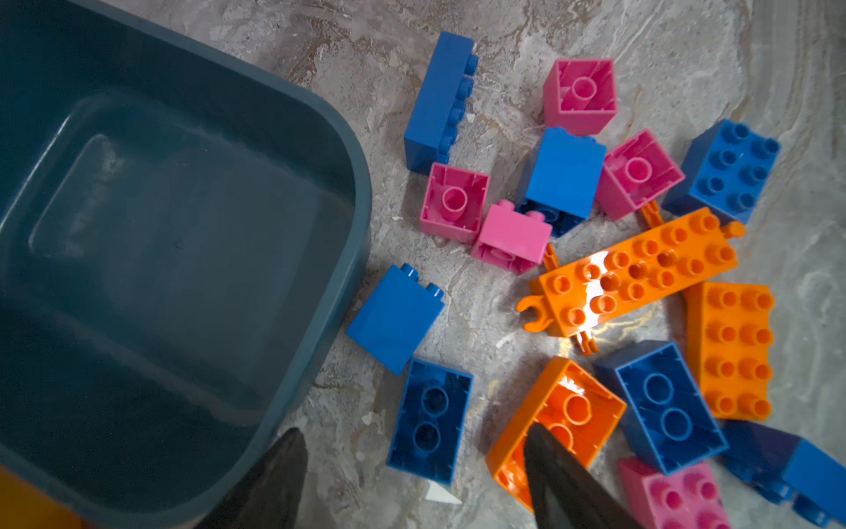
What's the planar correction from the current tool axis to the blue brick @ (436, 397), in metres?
0.013 m to the right and 0.031 m down
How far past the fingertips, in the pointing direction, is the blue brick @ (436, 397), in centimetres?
4.5 cm
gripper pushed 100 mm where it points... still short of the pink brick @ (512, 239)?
Nope
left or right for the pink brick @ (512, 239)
Right
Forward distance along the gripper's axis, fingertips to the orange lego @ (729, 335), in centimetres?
5.4 cm
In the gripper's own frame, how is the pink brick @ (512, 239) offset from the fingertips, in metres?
0.050 m to the right, 0.037 m up and 0.073 m forward
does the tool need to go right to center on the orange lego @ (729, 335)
Yep
